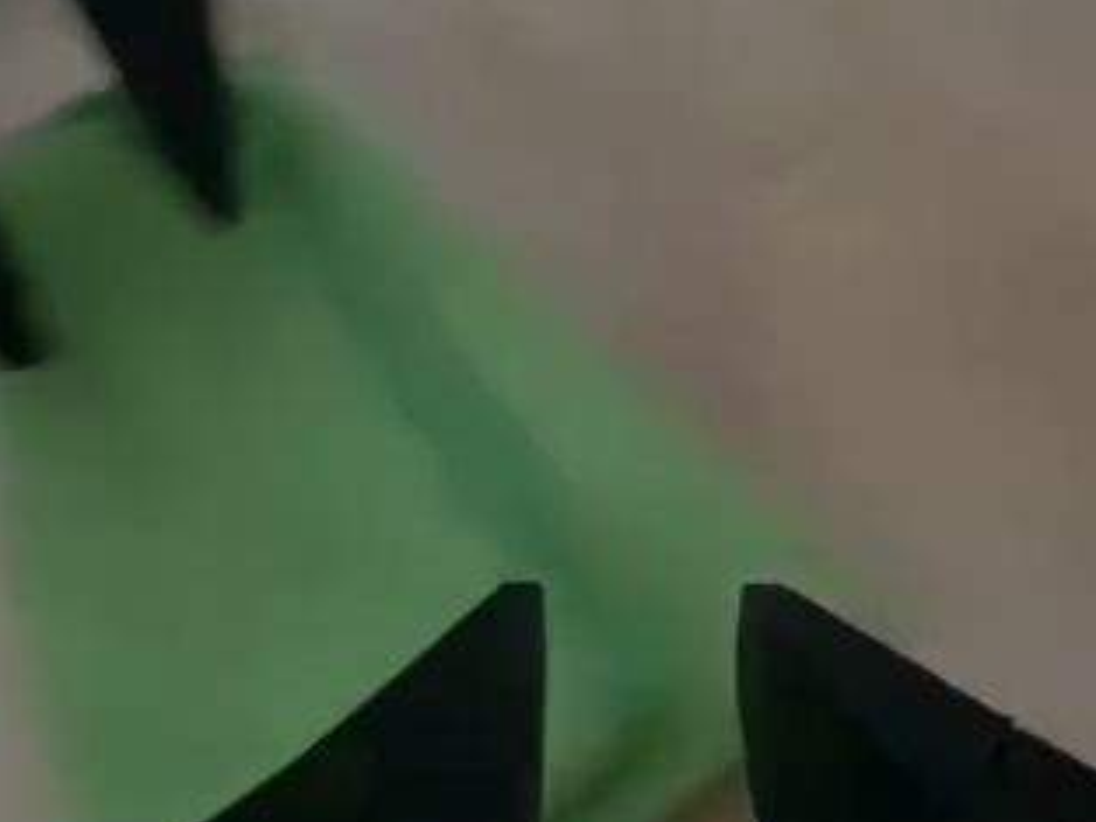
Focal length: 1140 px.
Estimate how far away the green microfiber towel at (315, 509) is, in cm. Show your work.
Real size ≈ 12.2 cm
Endpoints: (67, 779), (518, 290)
Size in pixels = √((518 - 67)² + (779 - 290)²) = 665 px
Distance from the camera = focal length · real size / size in pixels = 1140 · 12.2 / 665 = 20.9 cm
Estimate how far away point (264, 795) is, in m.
0.066
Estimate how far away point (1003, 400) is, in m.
0.181
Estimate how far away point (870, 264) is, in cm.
20.5
